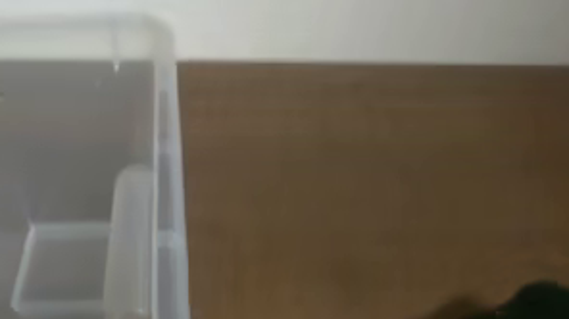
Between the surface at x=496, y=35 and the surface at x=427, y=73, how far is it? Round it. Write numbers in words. eight centimetres
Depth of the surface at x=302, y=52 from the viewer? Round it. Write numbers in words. sixty-four centimetres
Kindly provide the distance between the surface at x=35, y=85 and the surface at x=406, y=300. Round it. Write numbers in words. twenty-four centimetres
